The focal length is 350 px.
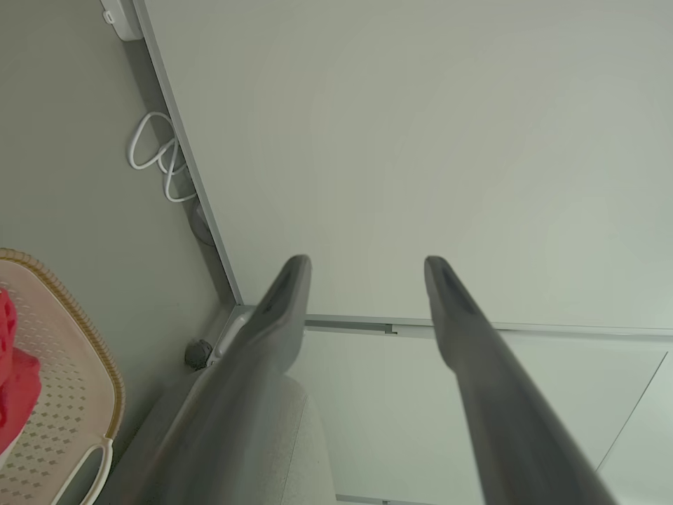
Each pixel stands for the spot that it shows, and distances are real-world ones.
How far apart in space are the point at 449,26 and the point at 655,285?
29.51 inches

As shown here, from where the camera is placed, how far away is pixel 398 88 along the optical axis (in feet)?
1.925

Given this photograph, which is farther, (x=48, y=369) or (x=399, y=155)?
(x=399, y=155)

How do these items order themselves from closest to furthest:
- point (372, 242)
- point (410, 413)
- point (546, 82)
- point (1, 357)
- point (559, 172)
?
point (1, 357)
point (546, 82)
point (559, 172)
point (372, 242)
point (410, 413)

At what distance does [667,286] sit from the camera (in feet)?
2.306

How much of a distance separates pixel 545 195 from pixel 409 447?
1.074 meters

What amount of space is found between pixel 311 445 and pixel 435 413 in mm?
621

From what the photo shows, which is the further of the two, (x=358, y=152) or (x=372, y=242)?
(x=372, y=242)

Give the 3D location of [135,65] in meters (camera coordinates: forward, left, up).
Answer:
(0.685, 0.386, 0.362)

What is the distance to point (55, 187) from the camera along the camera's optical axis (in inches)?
21.72

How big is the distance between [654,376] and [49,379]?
1322 mm

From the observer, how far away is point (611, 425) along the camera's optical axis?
994 millimetres

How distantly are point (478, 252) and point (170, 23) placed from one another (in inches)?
29.28

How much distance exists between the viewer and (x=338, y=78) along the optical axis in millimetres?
597

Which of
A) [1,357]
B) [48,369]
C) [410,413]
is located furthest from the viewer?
[410,413]

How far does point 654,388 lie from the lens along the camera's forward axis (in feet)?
2.849

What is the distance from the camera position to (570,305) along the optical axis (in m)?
0.788

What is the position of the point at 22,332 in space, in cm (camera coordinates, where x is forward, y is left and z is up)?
(42.7, 36.3, -9.3)

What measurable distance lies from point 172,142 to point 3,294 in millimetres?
506

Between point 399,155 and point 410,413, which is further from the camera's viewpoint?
point 410,413

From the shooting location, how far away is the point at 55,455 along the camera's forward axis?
438 mm

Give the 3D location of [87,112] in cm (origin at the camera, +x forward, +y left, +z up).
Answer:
(59.6, 41.1, 23.2)

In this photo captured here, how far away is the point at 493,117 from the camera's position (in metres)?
0.581
